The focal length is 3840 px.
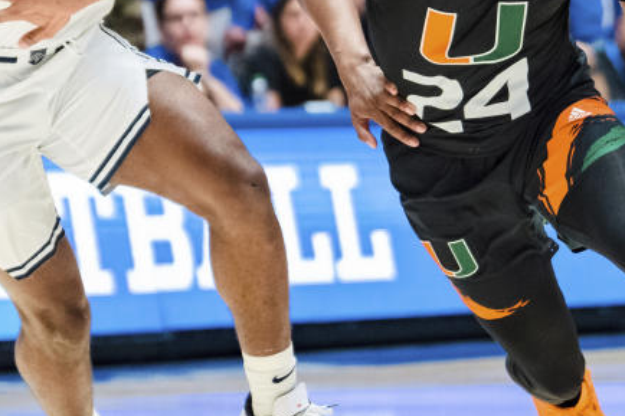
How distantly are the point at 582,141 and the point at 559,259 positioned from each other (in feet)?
35.0

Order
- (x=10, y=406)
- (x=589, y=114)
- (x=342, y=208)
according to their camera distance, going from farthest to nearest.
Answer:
(x=342, y=208), (x=10, y=406), (x=589, y=114)

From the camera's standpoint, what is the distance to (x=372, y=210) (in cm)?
2000

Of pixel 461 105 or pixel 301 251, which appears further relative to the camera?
pixel 301 251

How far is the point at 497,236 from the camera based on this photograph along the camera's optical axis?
36.1 feet

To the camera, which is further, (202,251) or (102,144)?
(202,251)

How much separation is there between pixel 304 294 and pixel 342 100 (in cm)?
185

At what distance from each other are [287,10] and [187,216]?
2013mm

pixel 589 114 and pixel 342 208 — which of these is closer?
pixel 589 114

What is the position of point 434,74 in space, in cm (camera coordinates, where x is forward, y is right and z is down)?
(1054, 33, -37)

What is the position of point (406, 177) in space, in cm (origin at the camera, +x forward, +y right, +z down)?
(1106, 27, -9)

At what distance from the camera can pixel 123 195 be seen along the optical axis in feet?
62.1

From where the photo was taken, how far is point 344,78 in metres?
10.5

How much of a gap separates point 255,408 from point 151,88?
0.99m

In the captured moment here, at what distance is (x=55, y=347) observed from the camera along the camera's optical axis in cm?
1111

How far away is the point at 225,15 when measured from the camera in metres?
20.9

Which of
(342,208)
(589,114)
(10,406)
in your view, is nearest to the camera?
(589,114)

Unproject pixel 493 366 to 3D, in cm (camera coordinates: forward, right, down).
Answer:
(1941, 91, 80)

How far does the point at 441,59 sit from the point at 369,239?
376 inches

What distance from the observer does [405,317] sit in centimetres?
2029

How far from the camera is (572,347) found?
11464 mm

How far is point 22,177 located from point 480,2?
1.53m

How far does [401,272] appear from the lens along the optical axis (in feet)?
66.5
